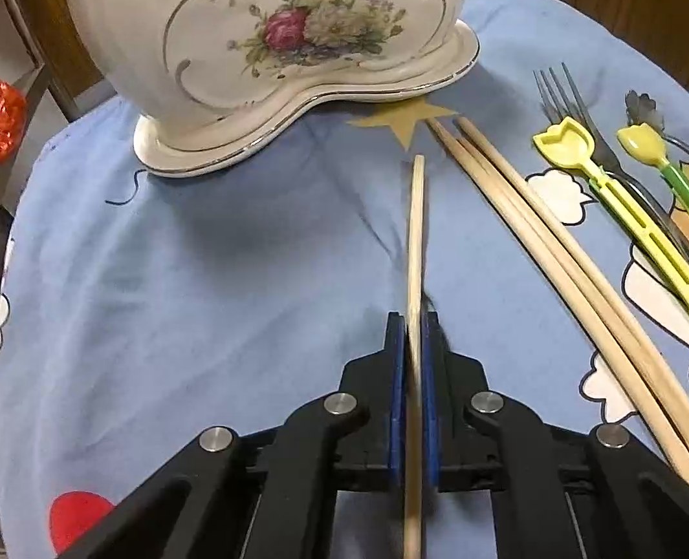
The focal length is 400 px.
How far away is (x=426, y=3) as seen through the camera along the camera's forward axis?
0.124 meters

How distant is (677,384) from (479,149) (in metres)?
0.127

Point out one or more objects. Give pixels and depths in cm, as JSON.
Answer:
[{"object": "chopstick", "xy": [415, 220], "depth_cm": 14.3}]

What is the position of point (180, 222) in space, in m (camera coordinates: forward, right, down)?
(0.164, -0.073, -0.023)

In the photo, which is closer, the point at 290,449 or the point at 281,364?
the point at 290,449

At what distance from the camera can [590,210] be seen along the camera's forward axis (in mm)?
136

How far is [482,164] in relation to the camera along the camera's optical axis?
15.5cm

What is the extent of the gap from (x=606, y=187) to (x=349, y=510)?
6.00 inches

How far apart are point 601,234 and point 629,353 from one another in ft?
0.166

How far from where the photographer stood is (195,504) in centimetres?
5.6

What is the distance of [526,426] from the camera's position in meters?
0.069

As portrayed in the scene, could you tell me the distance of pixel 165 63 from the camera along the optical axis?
0.114 m

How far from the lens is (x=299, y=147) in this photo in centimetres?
17.5

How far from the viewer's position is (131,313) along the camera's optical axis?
0.146m

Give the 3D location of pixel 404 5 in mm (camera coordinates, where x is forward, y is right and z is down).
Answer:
(122, 19, -102)

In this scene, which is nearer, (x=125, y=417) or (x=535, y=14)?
(x=125, y=417)

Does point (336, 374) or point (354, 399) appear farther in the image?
point (336, 374)

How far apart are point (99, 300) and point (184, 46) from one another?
0.107m
